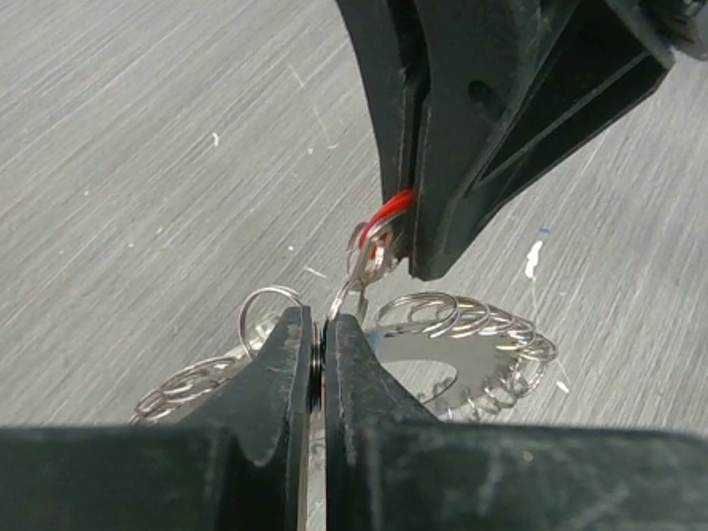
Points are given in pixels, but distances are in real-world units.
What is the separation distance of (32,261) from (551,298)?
348 millimetres

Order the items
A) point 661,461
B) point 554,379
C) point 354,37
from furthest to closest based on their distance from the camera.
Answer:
point 554,379 > point 354,37 > point 661,461

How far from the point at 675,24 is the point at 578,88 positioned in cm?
2.4

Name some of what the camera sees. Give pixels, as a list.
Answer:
- keyring (473, 325)

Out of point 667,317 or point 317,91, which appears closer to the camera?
point 667,317

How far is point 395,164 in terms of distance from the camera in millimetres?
146

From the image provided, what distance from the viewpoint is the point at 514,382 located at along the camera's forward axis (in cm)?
21.1

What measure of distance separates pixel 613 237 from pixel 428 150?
0.364m

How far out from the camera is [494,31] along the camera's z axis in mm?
88

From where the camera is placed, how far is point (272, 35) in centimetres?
53.3

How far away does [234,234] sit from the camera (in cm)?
42.9

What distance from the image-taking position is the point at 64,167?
447mm

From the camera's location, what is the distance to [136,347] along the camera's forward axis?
0.382m

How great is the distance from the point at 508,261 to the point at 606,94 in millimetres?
296

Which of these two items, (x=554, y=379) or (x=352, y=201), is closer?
(x=554, y=379)

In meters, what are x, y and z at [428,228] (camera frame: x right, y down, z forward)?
(0.018, -0.009, 0.152)

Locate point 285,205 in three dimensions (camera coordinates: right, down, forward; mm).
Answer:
(-49, -43, 445)

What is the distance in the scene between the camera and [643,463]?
0.113 ft
